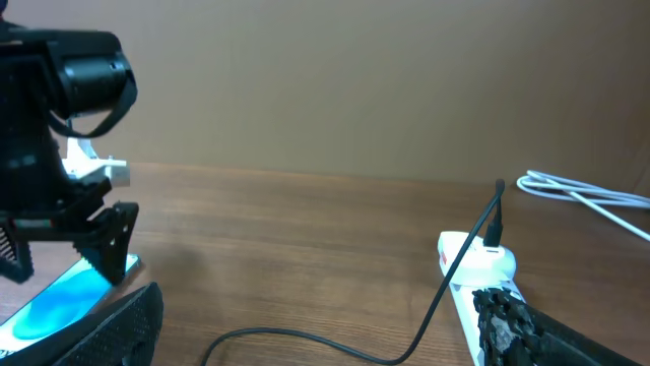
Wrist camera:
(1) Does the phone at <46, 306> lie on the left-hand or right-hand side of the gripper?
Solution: left
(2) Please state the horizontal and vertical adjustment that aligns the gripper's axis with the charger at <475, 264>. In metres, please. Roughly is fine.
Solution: 0.15 m right / 0.14 m down
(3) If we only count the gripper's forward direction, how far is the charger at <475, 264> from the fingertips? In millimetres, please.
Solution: 191 mm
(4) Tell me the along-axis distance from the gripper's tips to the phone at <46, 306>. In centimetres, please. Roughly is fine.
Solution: 16 cm
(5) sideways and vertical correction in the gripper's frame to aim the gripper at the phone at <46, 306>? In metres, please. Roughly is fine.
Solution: 0.27 m left / 0.17 m down
